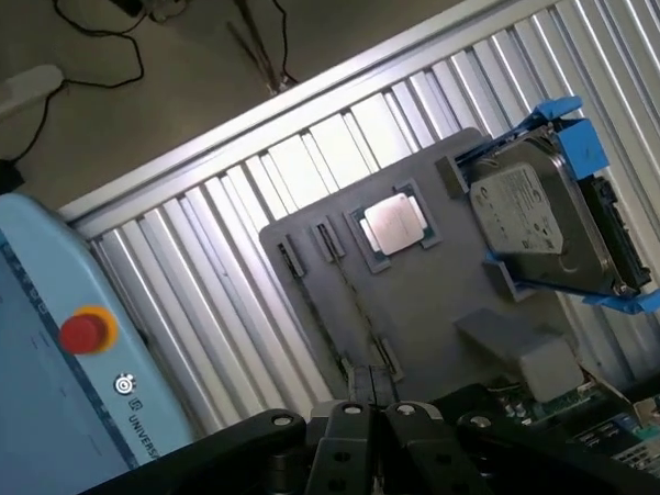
Q: Is point [68, 362] more than 21 centimeters from where the picture was taken? Reply YES or NO.
A: YES
Q: Point [526, 304] is less than 80 centimeters from camera, true? Reply YES or NO.
A: YES
Q: For this image, is point [294, 447] less than 20 centimeters away from the camera? Reply YES or NO.
A: YES
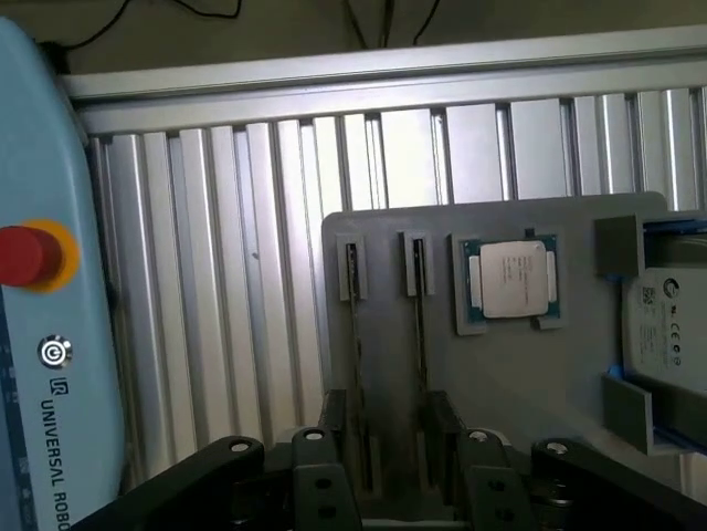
Q: Is point [67, 329] more than 10 centimeters from where the picture was taken? Reply YES or NO.
A: YES
Q: Point [516, 314] is less than 12 centimeters from camera, true? Reply YES or NO.
A: NO
Q: For this image, is point [107, 63] less than 72 centimeters away from the camera? Reply YES or NO.
A: NO
